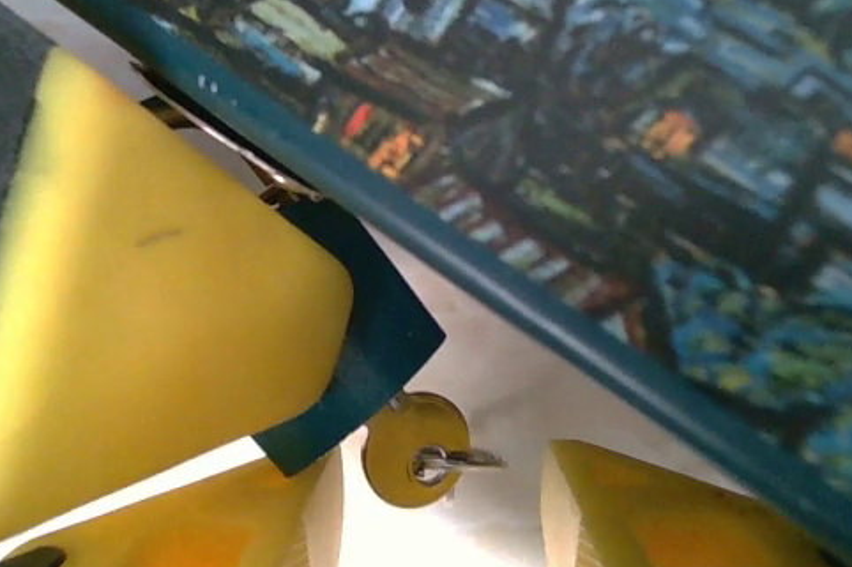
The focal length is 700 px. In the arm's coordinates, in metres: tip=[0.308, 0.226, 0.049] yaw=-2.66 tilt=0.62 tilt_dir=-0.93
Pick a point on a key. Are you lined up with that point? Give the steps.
Key: pixel (449, 460)
Going straight down, the gripper lands at: (445, 471)
Gap right in the picture ≈ 0.001 m
Gap up in the picture ≈ 0.002 m
Picture right, in the arm's axes = (cos(yaw), sin(yaw)) = (cos(-2.66), sin(-2.66)) = (-0.886, -0.463)
Picture up, in the arm's axes = (-sin(yaw), cos(yaw)) = (0.463, -0.886)
Move = gap right × picture right + gap up × picture up = 0.001 × (-0.886, -0.463) + 0.002 × (0.463, -0.886) = (0.000, -0.002) m
New position = tip + move = (0.308, 0.226) + (0.000, -0.002) = (0.308, 0.224) m
Distance to move = √(0.000² + (-0.002)²) = 0.002 m
Lined up (within 0.02 m)? 0.002 < 0.02, so yes
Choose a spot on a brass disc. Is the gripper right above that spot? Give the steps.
Brass disc: pixel (403, 449)
Going straight down, the gripper lands at: (445, 471)
Gap right in the picture ≈ -0.005 m
Gap up in the picture ≈ 0.004 m
Picture right, in the arm's axes = (cos(yaw), sin(yaw)) = (cos(-2.66), sin(-2.66)) = (-0.886, -0.463)
Picture up, in the arm's axes = (-sin(yaw), cos(yaw)) = (0.463, -0.886)
Move = gap right × picture right + gap up × picture up = -0.005 × (-0.886, -0.463) + 0.004 × (0.463, -0.886) = (0.006, -0.001) m
New position = tip + move = (0.308, 0.226) + (0.006, -0.001) = (0.314, 0.225) m
Distance to move = √(0.006² + (-0.001)²) = 0.006 m
Lined up (within 0.02 m)? 0.006 < 0.02, so yes
